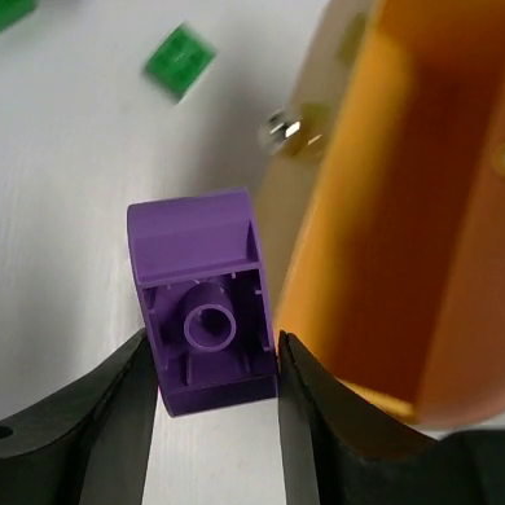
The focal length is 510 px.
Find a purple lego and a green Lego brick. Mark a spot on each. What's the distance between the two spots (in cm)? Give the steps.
Purple lego: at (193, 246), depth ≈ 12.5 cm
Green Lego brick: at (181, 58), depth ≈ 34.9 cm
Difference across the image ≈ 15.1 cm
Depth difference = 34.9 - 12.5 = 22.4 cm
Straight-line distance = √(difference across the image² + depth difference²) = √(15.1² + 22.4²) = 27.0 cm
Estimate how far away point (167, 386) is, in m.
0.139
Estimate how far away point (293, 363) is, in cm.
11.9
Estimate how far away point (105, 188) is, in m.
0.347
